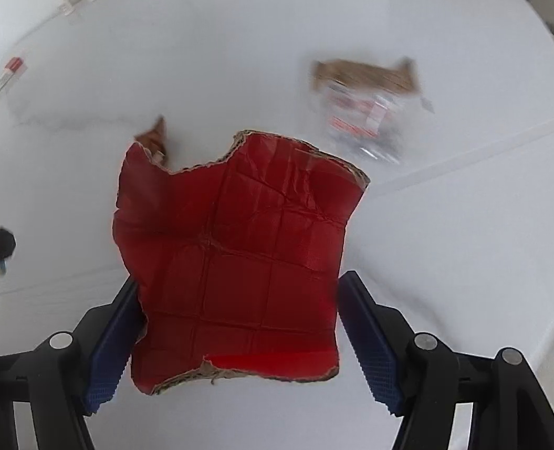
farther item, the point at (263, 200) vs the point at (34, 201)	The point at (34, 201)
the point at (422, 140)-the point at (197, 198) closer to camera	The point at (197, 198)
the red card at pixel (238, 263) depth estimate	105mm
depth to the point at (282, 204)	112mm
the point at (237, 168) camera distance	108mm
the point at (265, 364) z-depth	99mm
